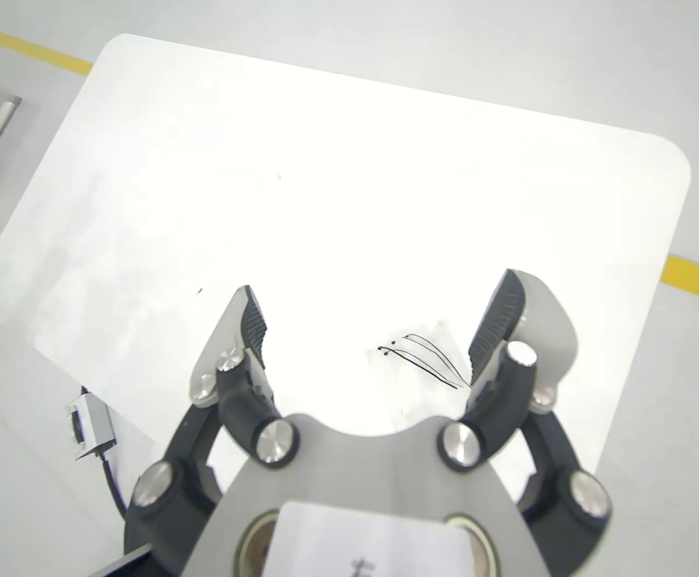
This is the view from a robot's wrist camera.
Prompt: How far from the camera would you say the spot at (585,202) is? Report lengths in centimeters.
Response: 27.7 centimeters

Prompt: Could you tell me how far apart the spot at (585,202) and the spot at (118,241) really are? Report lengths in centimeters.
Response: 67.8 centimeters

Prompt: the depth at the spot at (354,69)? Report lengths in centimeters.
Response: 37.2 centimeters

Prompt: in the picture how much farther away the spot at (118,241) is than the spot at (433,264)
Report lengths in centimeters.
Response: 10.7 centimeters

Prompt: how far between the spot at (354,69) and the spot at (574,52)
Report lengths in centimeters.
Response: 29.3 centimeters

